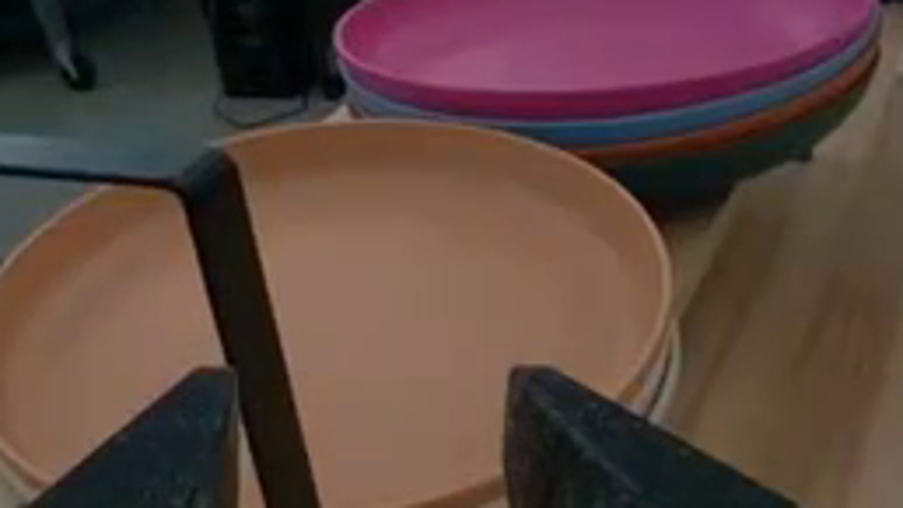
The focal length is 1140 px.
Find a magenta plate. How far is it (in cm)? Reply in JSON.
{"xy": [624, 29], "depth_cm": 46.5}
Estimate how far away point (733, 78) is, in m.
0.364
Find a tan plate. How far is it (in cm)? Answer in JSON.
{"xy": [463, 254], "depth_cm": 34.6}
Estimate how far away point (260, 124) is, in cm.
330.7
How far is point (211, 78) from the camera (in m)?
3.741
